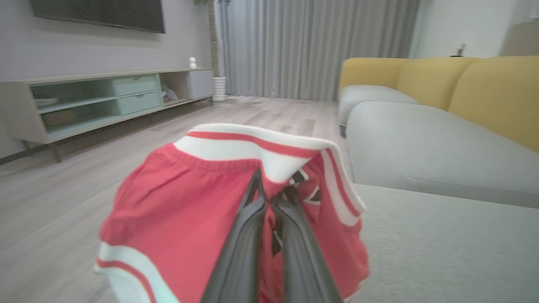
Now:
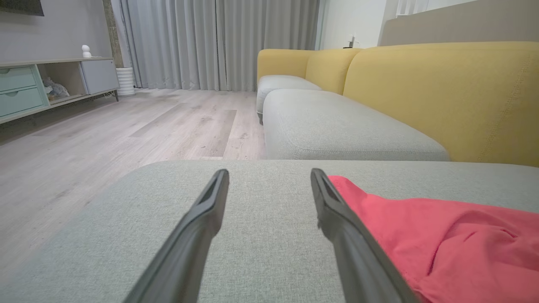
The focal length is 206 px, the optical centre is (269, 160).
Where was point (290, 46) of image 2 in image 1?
[380, 54]
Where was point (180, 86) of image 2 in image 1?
[263, 94]
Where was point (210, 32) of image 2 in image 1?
[297, 42]
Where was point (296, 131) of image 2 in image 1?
[401, 153]
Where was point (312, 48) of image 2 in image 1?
[406, 55]
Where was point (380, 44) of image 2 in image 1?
[503, 53]
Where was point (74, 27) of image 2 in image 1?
[186, 42]
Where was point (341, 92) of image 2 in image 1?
[446, 108]
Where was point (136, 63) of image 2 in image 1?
[228, 73]
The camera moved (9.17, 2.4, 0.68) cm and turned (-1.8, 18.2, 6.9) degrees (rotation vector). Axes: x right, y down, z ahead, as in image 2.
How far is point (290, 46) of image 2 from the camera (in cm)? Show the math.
In image 1: (380, 54)
Lens distortion: small
Without the rotation = (380, 54) rotated by (1.8, -18.2, -6.9) degrees = (295, 49)
Parallax in x = 295 − 290 = 5 px, too small to triangulate
Estimated depth ≈ 336.1 cm
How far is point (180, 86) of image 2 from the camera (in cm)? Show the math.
In image 1: (263, 94)
Lens distortion: small
Without the rotation = (263, 94) rotated by (1.8, -18.2, -6.9) degrees = (185, 87)
Parallax in x = 185 − 180 = 5 px, too small to triangulate
Estimated depth ≈ 346.9 cm
